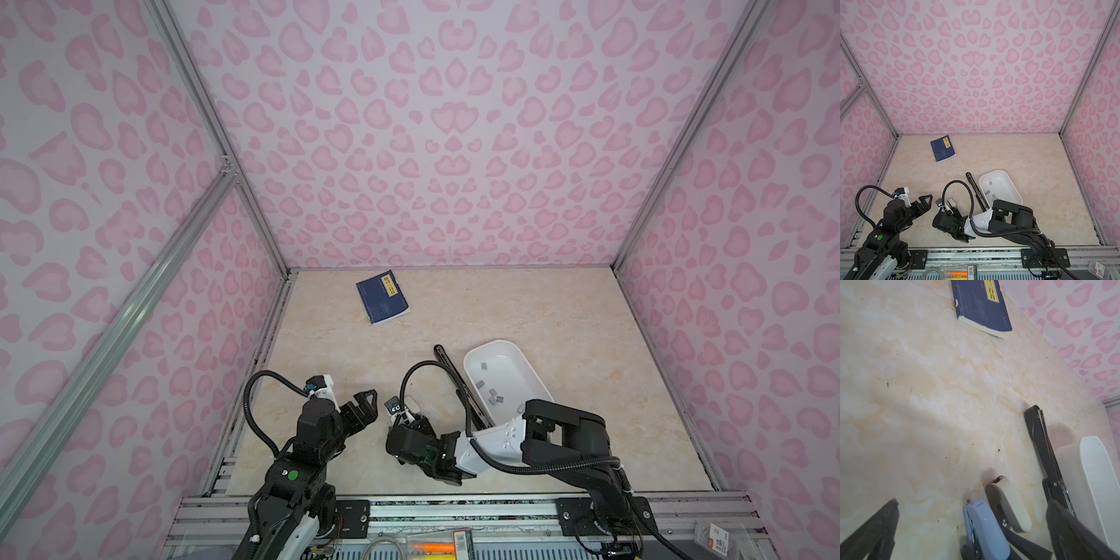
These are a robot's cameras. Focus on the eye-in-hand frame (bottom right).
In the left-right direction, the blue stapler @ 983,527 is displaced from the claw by 0.6 in to the right.
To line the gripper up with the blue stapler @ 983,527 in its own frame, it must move 3.2 in down.
